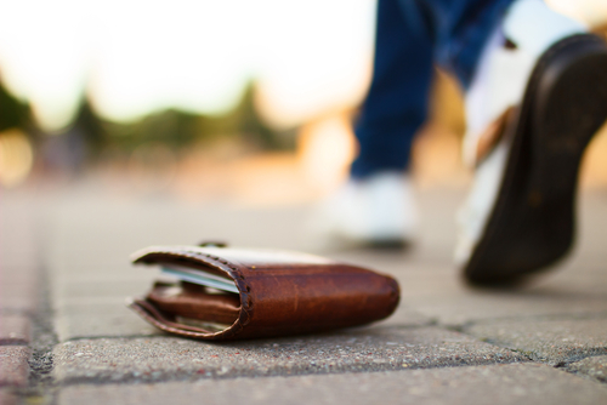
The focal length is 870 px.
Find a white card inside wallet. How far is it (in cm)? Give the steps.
Location: (199, 277)
Edge pixels: (160, 267), (237, 287)
Size in the image = sqrt((237 - 160)**2 + (287 - 267)**2) = 80 px
Physical size ~ 3.8 cm
Distance from the camera = focal length * physical size / size in the image = 870 * 3.8 / 80 = 41.3 cm
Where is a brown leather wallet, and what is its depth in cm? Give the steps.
Location: (262, 292)
Edge pixels: (134, 300), (398, 295)
Size in the image = sqrt((398 - 134)**2 + (300 - 295)**2) = 264 px
Physical size ~ 12.4 cm
Distance from the camera = focal length * physical size / size in the image = 870 * 12.4 / 264 = 40.9 cm
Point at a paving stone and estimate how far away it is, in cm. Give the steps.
Location: (270, 353)
Edge pixels: (55, 360), (521, 357)
Size in the image = sqrt((521 - 55)**2 + (360 - 357)**2) = 466 px
Physical size ~ 20.2 cm
Distance from the camera = focal length * physical size / size in the image = 870 * 20.2 / 466 = 37.7 cm
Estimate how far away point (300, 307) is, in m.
0.39
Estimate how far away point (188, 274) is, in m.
0.43
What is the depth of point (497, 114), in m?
0.51
